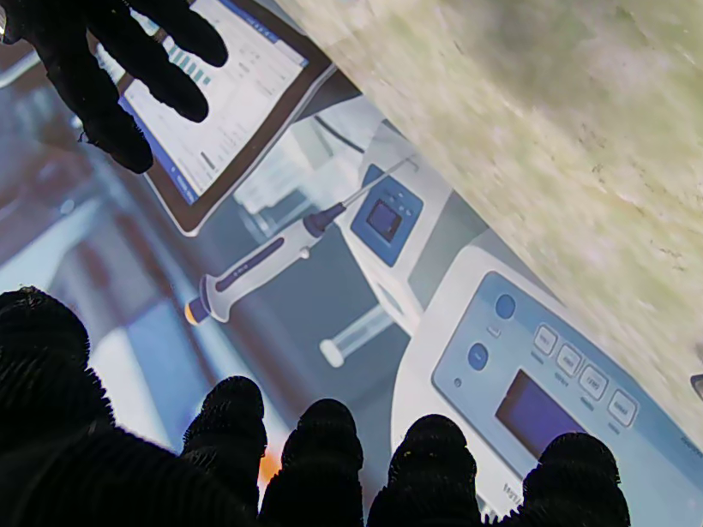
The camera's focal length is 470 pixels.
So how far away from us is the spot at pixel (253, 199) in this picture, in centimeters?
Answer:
71 centimeters.
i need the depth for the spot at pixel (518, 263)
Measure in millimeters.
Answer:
613 millimeters.
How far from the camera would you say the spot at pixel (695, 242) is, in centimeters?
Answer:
27 centimeters.
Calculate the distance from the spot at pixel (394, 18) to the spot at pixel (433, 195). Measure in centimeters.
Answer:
29 centimeters.
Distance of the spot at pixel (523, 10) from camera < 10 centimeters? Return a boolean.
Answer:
False
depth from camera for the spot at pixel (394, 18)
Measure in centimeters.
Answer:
40 centimeters.
